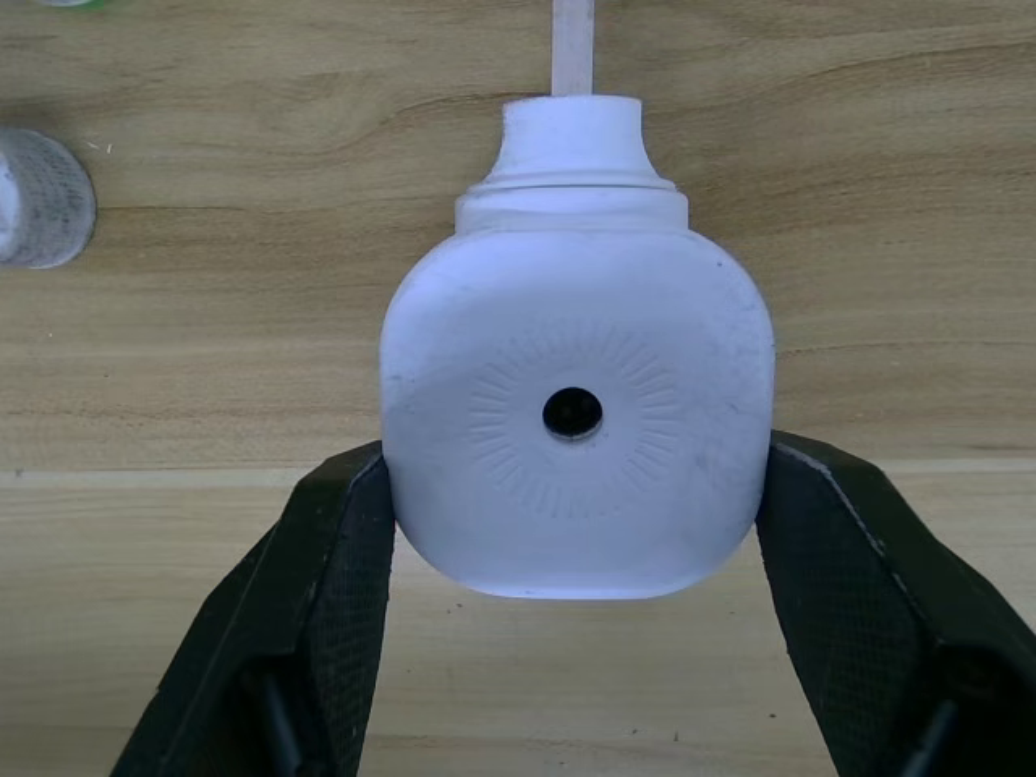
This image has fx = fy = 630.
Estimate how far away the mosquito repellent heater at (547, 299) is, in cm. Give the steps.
Real size ≈ 5.0 cm
Edges: (394, 299), (761, 299)
Size in pixels = 761 - 394 = 367 px
Depth = focal length · real size / size in pixels = 630 · 5.0 / 367 = 8.6 cm
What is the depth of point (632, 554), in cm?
9.0
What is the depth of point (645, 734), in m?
0.147
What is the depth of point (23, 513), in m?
0.141
